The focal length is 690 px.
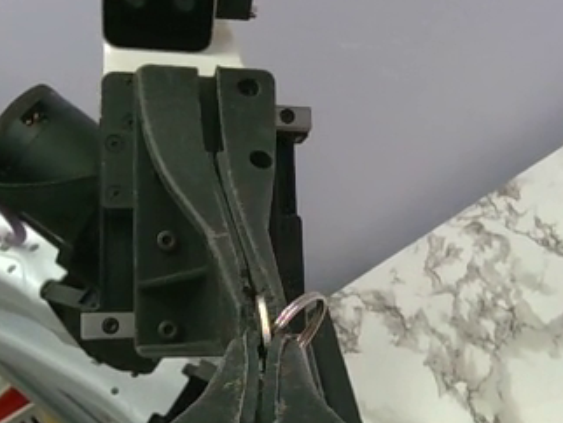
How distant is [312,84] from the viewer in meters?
0.703

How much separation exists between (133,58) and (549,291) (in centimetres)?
43.3

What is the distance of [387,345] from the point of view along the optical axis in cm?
64.1

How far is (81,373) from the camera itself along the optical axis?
1.612ft

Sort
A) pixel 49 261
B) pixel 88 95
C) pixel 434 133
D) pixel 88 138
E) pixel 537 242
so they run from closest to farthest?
pixel 88 138
pixel 49 261
pixel 537 242
pixel 88 95
pixel 434 133

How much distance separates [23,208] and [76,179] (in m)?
0.033

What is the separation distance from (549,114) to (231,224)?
2.074 ft

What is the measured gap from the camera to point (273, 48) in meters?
0.685

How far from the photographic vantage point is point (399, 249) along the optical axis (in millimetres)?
786

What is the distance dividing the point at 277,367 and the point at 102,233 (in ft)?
0.453

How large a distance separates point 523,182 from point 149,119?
0.565m

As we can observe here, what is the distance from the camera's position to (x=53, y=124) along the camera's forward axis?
0.313m

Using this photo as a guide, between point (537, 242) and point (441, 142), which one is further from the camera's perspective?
point (441, 142)

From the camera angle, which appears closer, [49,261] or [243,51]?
[49,261]

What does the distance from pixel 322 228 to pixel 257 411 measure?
0.667 metres

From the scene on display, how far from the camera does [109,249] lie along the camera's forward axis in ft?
0.803

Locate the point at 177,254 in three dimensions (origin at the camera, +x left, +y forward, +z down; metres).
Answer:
(0.034, 0.224, 0.014)

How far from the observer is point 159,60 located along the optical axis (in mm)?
261

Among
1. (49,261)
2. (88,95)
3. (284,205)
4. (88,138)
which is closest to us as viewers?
(284,205)

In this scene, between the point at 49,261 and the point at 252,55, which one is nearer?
the point at 49,261

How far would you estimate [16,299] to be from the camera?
0.427m

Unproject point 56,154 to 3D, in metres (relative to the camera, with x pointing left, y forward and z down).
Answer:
(0.099, 0.308, -0.025)

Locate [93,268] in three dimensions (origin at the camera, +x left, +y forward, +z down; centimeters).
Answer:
(9.5, 34.9, 2.9)
